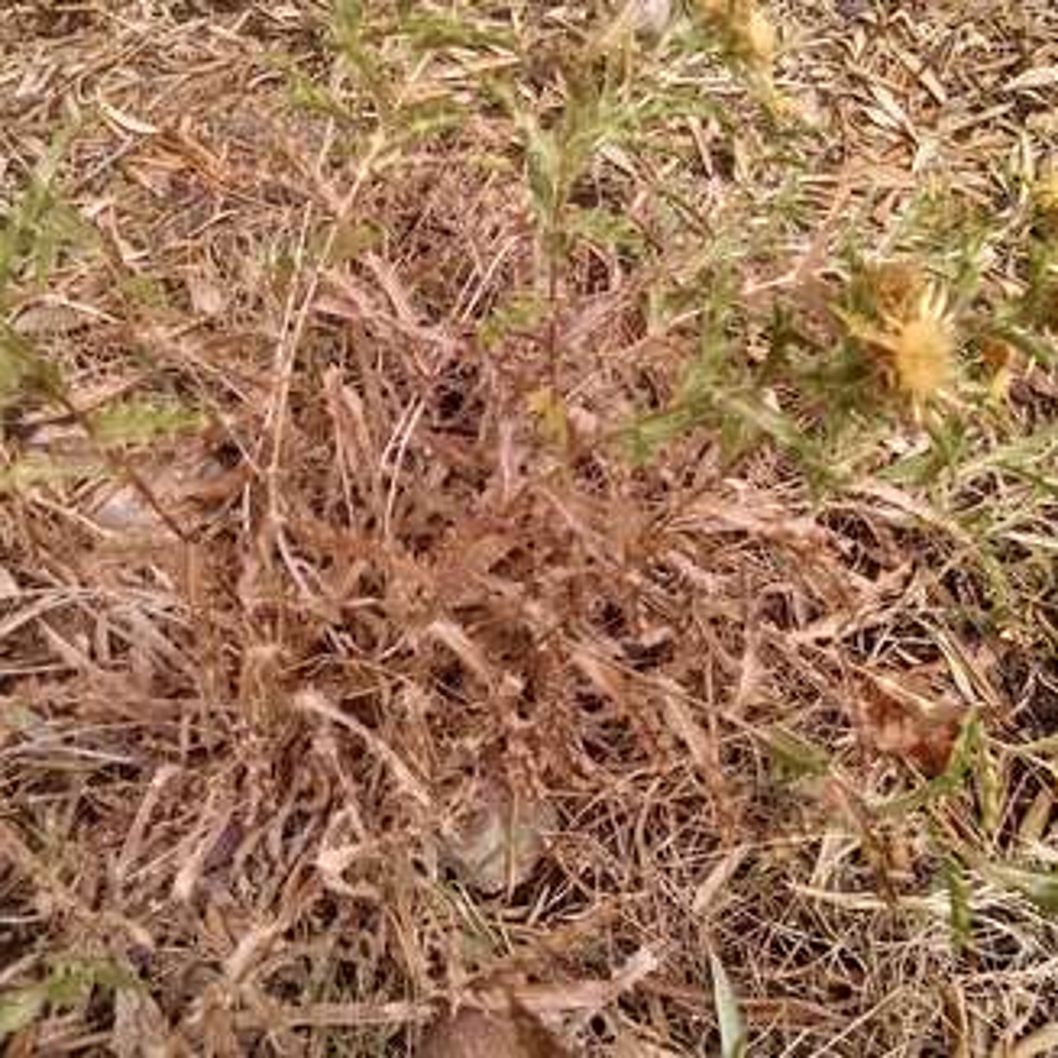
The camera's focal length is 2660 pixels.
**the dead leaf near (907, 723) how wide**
24 millimetres

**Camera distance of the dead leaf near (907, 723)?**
802 millimetres

